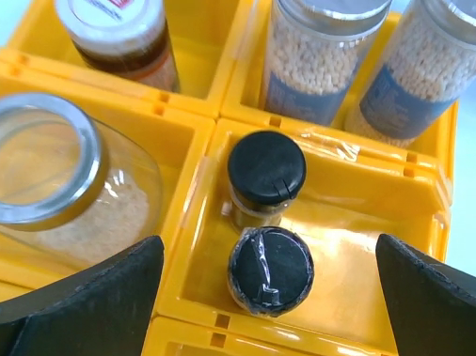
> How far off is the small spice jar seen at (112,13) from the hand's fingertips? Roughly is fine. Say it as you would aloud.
seventeen centimetres
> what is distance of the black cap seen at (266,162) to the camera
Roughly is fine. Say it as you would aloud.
nineteen centimetres
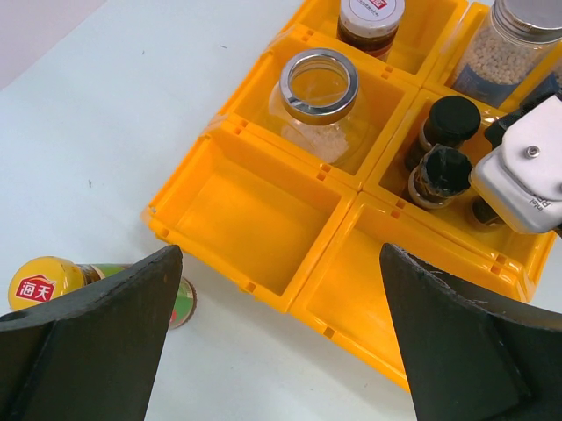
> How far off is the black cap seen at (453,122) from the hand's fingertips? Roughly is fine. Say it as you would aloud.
twenty-one centimetres
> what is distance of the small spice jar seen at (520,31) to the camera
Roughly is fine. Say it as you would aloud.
twenty-six centimetres
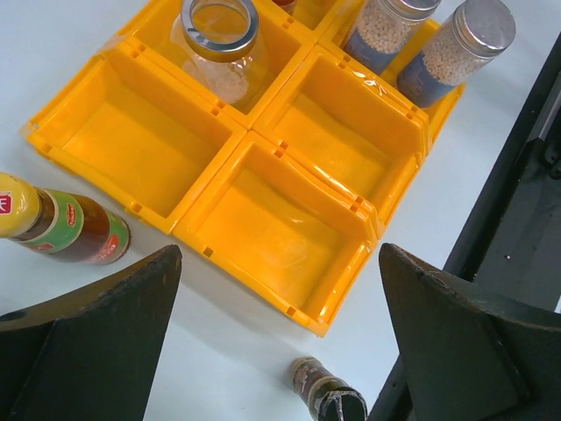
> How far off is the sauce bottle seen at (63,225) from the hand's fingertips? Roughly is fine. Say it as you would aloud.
fifteen centimetres
